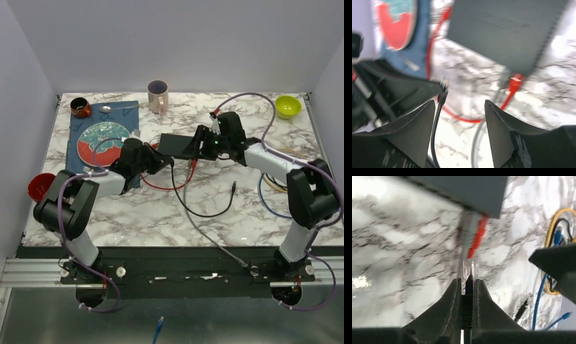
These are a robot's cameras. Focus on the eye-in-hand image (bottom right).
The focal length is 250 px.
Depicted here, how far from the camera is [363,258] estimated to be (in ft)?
0.528

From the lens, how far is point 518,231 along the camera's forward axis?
348 millimetres

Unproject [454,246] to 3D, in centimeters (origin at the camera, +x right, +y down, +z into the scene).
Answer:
(-0.9, -1.3, 23.5)

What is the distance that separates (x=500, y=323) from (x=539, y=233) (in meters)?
0.372

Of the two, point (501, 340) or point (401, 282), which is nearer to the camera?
point (501, 340)

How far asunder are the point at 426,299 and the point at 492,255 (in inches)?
4.45

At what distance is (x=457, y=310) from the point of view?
0.094 metres

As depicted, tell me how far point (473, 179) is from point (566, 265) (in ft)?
0.362

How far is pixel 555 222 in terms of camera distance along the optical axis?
1.608 feet

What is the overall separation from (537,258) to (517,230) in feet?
0.466

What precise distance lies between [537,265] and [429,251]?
0.095 m

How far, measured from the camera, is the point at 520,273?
1.261ft

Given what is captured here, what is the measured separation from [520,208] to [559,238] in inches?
7.29

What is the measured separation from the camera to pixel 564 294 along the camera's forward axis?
15.2cm

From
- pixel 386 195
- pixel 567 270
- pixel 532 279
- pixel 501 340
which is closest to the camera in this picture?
pixel 501 340

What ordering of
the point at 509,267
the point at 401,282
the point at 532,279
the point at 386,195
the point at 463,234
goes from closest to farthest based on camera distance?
the point at 386,195
the point at 401,282
the point at 463,234
the point at 509,267
the point at 532,279

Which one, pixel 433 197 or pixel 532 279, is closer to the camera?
pixel 433 197

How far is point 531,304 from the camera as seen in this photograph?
1.525 ft

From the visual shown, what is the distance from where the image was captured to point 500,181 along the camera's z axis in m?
0.230

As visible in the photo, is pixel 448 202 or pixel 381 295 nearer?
pixel 381 295

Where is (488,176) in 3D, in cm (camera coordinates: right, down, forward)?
(2.1, -7.2, 21.1)

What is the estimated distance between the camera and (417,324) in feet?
0.261

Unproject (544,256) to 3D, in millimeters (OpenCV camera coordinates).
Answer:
(71, -3, 210)
